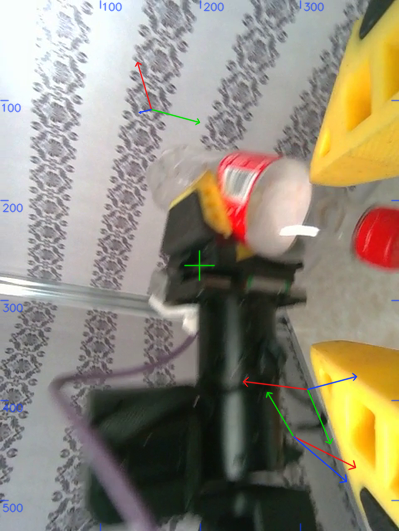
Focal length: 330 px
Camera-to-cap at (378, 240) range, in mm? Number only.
151
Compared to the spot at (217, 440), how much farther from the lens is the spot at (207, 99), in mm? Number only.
333
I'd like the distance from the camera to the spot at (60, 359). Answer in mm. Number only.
645
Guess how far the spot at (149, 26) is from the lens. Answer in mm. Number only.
453
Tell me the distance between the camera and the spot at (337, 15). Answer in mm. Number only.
469
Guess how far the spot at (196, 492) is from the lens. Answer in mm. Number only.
173
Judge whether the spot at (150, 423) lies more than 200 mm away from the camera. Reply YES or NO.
NO
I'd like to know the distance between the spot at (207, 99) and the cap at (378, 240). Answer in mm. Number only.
461
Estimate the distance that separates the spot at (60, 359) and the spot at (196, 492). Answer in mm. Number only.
552
